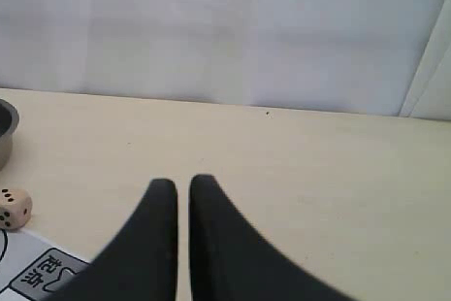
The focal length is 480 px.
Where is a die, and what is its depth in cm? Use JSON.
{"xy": [11, 206], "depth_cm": 43.0}
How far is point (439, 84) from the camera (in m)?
0.686
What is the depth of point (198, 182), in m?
0.110
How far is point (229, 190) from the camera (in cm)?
51.6
